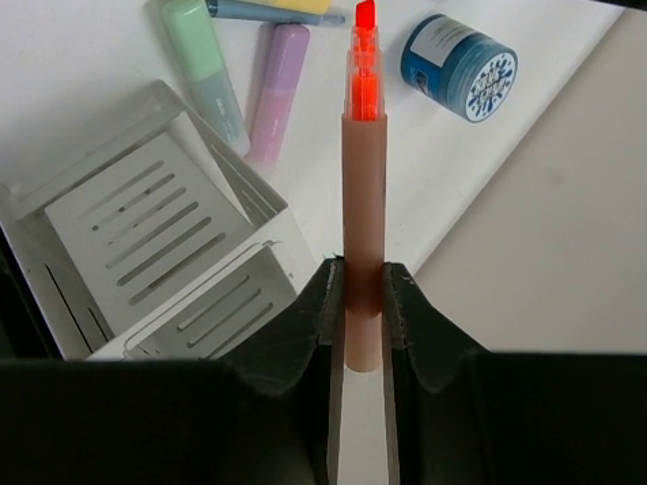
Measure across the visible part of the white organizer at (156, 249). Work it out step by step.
Real span ≈ 10.7 cm
Opposite edges: (40, 311), (257, 176)
Span in the image = √((257 - 40)² + (311 - 176)²) = 256 px
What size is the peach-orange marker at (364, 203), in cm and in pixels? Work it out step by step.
Real span ≈ 9.3 cm
Opposite edges: (364, 2), (364, 371)
Span in the image = 371 - 2 = 369 px
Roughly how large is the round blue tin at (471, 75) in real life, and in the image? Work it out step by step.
Real span ≈ 9.3 cm
Opposite edges: (407, 39), (507, 95)
Span in the image = √((507 - 407)² + (95 - 39)²) = 115 px
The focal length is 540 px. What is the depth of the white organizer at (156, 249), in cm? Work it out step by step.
Distance = focal length · real span / span in the image = 540 · 10.7 / 256 = 22.6 cm
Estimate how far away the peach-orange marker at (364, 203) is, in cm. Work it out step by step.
Distance = focal length · real span / span in the image = 540 · 9.3 / 369 = 13.6 cm
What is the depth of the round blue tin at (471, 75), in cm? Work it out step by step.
Distance = focal length · real span / span in the image = 540 · 9.3 / 115 = 43.7 cm
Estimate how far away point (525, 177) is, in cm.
67.9
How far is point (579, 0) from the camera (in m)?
0.586
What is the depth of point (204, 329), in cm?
30.0
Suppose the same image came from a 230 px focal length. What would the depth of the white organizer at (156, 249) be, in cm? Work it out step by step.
Distance = focal length · real span / span in the image = 230 · 10.7 / 256 = 9.6 cm
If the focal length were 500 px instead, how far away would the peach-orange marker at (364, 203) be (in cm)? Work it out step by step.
Distance = focal length · real span / span in the image = 500 · 9.3 / 369 = 12.6 cm
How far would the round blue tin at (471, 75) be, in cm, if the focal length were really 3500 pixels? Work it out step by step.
Distance = focal length · real span / span in the image = 3500 · 9.3 / 115 = 283.0 cm
